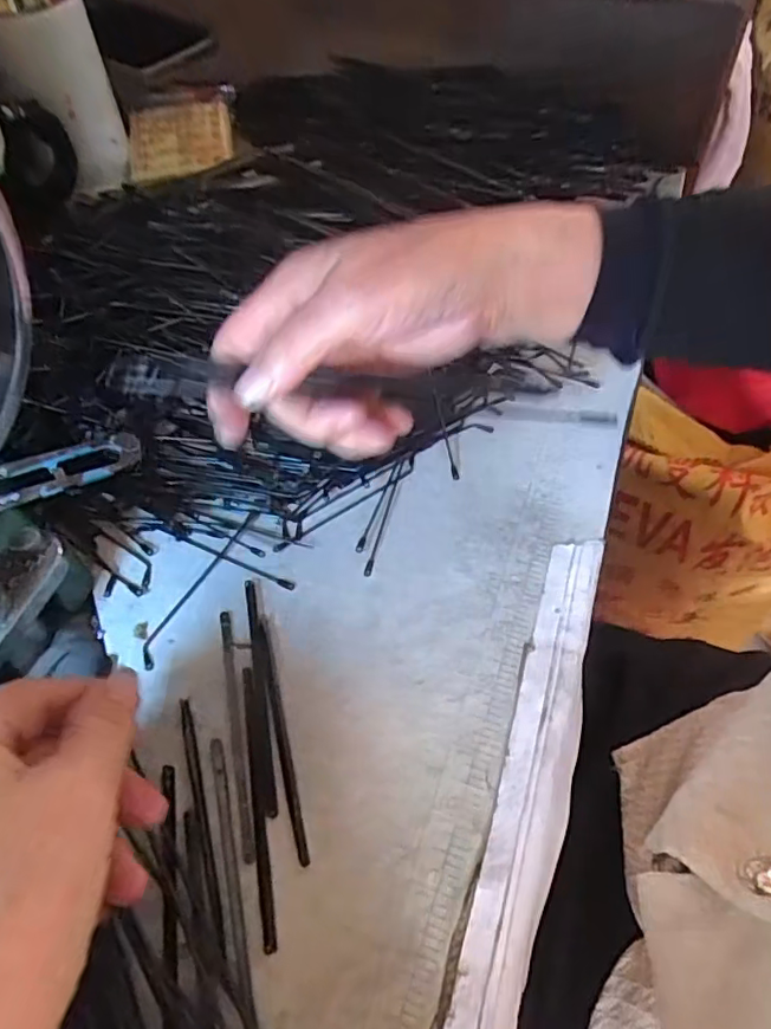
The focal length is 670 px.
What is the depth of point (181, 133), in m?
0.483
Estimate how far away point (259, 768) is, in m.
0.245
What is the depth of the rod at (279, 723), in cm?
26.6
